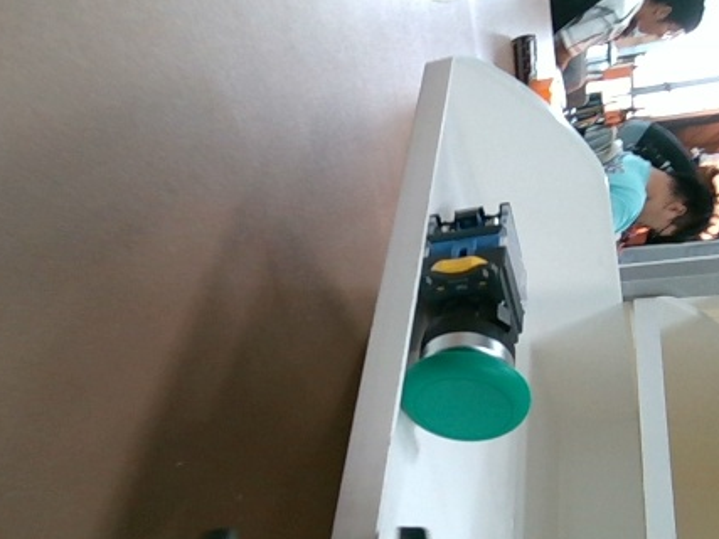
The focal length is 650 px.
(1) Camera-to-button at (470, 341) range? Measure in m.
Solution: 0.201
(2) How far into the scene is the spot at (206, 484), counting from the camera? Measure in m.
Solution: 0.234
(3) I'd like the distance from the camera to the spot at (605, 285). Measure in m.
Solution: 0.347
(4) Which is closer to where the photo was taken from, the spot at (415, 511) or the spot at (502, 9)?
Solution: spot at (415, 511)
(5) Give the 3D distance separating the button at (470, 341) and the spot at (369, 408). Measure in m.
Solution: 0.040
